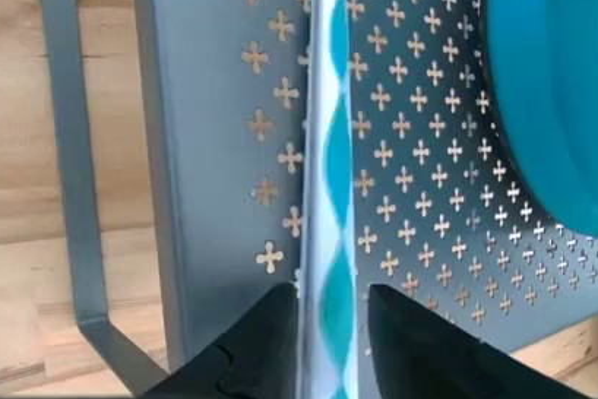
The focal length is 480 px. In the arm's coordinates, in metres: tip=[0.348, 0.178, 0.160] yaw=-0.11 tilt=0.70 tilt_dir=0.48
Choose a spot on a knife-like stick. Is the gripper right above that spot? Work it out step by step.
Knife-like stick: pixel (329, 237)
Going straight down, the gripper lands at: (324, 307)
Error right in the image ≈ 0.002 m
Error up in the image ≈ 0.016 m
Image right, in the arm's axes = (cos(yaw), sin(yaw)) = (cos(-0.11), sin(-0.11)) = (0.994, -0.110)
Image up, in the arm's axes = (-sin(yaw), cos(yaw)) = (0.110, 0.994)
Move = error right × image right + error up × image up = 0.002 × (0.994, -0.110) + 0.016 × (0.110, 0.994) = (0.004, 0.016) m
New position = tip + move = (0.348, 0.178) + (0.004, 0.016) = (0.352, 0.194) m
Length of the move = √(0.004² + 0.016²) = 0.016 m
Lined up (within 0.02 m)? 0.016 < 0.02, so yes
